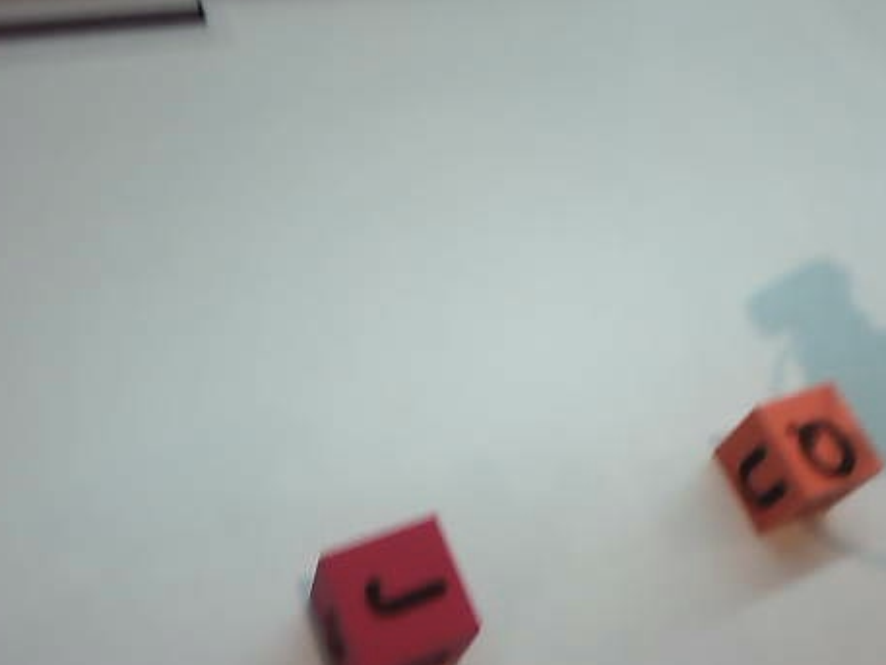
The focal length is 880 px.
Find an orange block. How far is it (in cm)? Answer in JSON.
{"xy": [799, 452], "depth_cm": 44.4}
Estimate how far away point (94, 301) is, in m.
0.445
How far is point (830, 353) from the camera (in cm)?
55.5
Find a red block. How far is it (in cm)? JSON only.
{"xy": [394, 613], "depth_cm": 35.0}
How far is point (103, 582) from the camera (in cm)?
37.8
